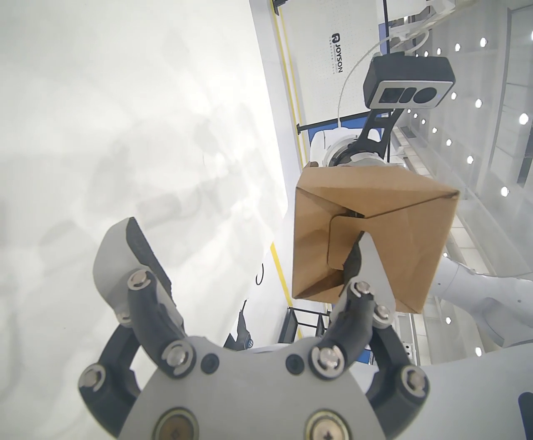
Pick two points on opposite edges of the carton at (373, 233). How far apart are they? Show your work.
True size ≈ 8.7 cm
Edge pixels: (294, 223), (445, 243)
Size in pixels = √((445 − 294)² + (243 − 223)²) = 152 px
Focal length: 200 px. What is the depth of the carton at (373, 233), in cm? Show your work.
Depth = focal length × true size / size in pixels = 200 × 8.7 / 152 = 11.4 cm
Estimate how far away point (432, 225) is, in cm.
10.5
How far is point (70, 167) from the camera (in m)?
0.157
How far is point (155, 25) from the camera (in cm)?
22.2
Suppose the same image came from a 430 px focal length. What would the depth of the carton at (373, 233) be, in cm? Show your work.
Depth = focal length × true size / size in pixels = 430 × 8.7 / 152 = 24.6 cm
